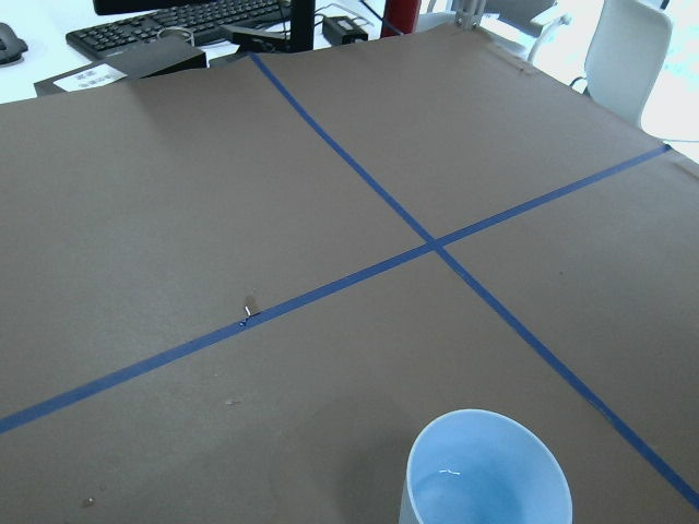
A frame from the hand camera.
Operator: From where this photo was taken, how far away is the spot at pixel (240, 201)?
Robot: Around 487 mm
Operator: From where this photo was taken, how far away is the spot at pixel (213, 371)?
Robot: Around 354 mm
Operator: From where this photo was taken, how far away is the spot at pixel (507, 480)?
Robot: Around 274 mm
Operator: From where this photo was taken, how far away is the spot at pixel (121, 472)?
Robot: Around 301 mm
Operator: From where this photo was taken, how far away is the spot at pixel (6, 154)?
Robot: Around 499 mm
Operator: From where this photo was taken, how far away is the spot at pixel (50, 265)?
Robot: Around 407 mm
